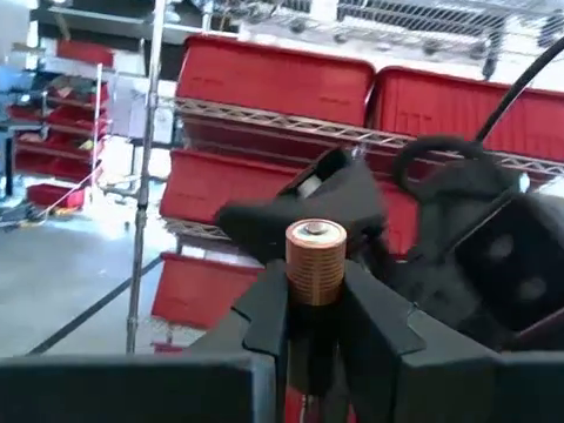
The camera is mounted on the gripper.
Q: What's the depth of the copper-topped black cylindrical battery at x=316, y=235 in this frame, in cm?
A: 8.9
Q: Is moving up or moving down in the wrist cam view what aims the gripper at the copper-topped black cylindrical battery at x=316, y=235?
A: up
